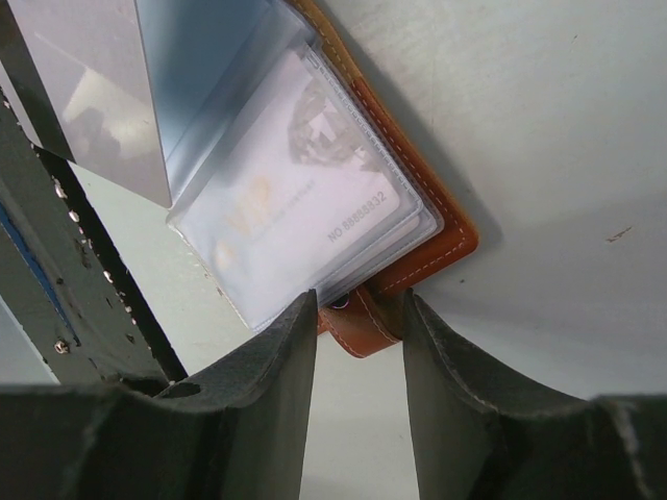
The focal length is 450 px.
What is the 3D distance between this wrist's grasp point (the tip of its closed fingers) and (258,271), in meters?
0.038

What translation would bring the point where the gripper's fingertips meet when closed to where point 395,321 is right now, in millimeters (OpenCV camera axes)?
(12, 7, -1)

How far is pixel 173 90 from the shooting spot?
0.493 feet

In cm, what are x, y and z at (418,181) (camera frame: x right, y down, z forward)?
(2.3, -1.9, 12.2)

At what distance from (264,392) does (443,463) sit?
0.032 m

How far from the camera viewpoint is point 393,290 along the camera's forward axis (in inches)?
5.62

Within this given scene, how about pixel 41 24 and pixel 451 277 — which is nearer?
pixel 41 24

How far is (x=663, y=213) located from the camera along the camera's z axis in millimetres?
105

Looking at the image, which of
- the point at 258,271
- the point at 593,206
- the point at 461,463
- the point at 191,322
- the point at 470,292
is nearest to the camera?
the point at 461,463

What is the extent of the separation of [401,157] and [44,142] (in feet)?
0.376

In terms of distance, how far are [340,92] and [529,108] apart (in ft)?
0.160

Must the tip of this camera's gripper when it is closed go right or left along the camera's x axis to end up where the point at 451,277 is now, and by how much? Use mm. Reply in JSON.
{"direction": "right", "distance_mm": 29}

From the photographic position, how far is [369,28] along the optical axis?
12.1 centimetres

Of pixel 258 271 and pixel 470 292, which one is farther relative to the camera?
pixel 258 271

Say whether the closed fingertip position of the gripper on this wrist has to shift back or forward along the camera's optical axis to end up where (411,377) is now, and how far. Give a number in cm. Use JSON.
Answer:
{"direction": "back", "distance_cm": 2.9}

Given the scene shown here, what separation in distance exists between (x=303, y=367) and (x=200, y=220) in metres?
0.081

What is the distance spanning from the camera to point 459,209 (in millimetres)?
121

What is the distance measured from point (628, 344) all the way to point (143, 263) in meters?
0.200

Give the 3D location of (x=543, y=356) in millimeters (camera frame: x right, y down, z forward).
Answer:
(67, 34, 138)

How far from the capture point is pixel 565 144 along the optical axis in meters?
0.109

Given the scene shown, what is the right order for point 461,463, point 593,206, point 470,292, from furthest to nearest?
point 470,292
point 593,206
point 461,463

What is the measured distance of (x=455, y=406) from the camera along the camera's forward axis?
6.4 centimetres

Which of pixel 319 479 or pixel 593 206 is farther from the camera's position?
pixel 319 479

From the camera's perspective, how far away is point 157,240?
0.675ft

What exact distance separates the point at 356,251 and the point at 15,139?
0.186 meters

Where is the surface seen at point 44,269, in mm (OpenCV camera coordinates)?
(-162, 11, 262)

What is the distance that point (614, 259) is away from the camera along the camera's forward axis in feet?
0.377
